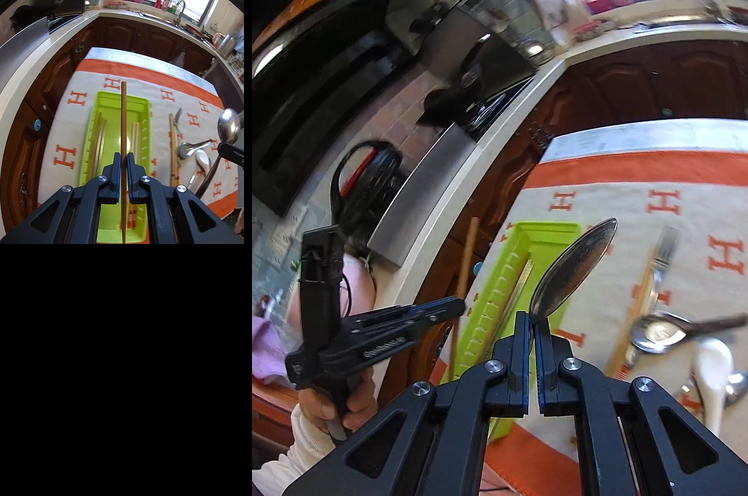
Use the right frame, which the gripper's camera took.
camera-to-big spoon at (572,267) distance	11.3 centimetres
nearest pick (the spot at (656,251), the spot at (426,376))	the spot at (656,251)
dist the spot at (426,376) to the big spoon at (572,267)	51.2 centimetres
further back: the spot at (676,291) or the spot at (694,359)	the spot at (676,291)
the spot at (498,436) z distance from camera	22.4 centimetres
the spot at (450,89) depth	60.3 centimetres
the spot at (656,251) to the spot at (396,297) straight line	43.4 centimetres
